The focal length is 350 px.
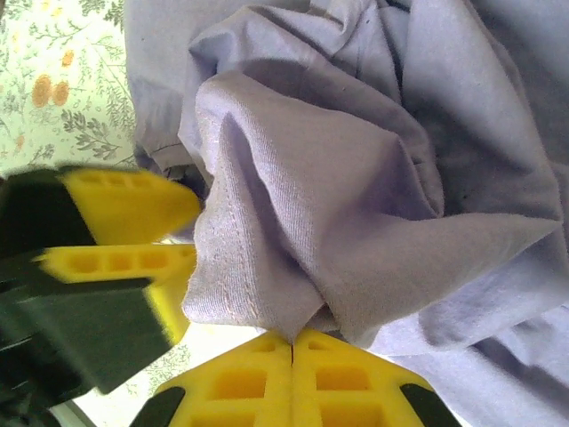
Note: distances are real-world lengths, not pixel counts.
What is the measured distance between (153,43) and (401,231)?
0.212 meters

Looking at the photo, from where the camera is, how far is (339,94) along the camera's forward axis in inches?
6.12

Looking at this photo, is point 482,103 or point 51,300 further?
point 482,103

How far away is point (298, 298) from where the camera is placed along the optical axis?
9.0 centimetres

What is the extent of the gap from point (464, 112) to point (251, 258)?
0.384 feet

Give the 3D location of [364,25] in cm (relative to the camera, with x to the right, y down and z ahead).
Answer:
(3.6, -8.7, 16.0)

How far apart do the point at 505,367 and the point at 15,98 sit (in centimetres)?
55.8

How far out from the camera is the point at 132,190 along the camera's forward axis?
17.5 cm

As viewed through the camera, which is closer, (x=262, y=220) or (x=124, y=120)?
(x=262, y=220)

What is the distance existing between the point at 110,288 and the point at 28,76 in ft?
1.433

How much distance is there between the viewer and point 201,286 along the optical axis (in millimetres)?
98

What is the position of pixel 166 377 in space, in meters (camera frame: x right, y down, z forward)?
(-0.098, 0.133, 0.279)

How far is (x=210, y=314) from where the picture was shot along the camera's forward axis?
0.095m

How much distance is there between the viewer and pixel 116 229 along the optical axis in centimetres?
18.1

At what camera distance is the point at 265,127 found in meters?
0.108

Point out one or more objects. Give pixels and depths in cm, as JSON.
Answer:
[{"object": "t-shirt", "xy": [356, 179], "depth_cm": 11.6}]

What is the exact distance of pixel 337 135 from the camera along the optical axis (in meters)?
0.123

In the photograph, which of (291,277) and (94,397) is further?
(94,397)
